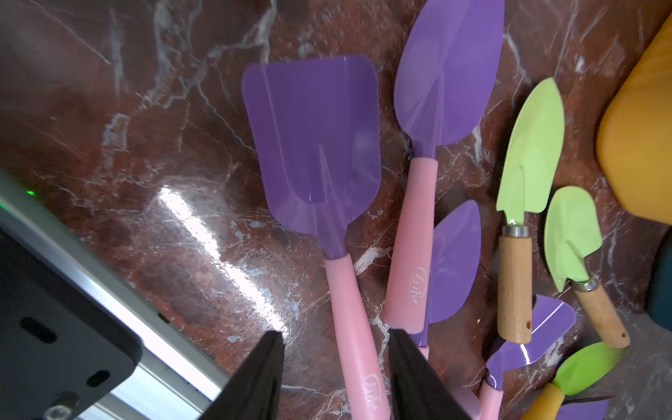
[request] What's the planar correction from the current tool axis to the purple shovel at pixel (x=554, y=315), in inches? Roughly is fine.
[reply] 8 inches to the right / 4 inches down.
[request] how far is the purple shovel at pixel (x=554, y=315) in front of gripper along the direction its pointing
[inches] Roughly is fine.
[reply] Roughly 4 inches.
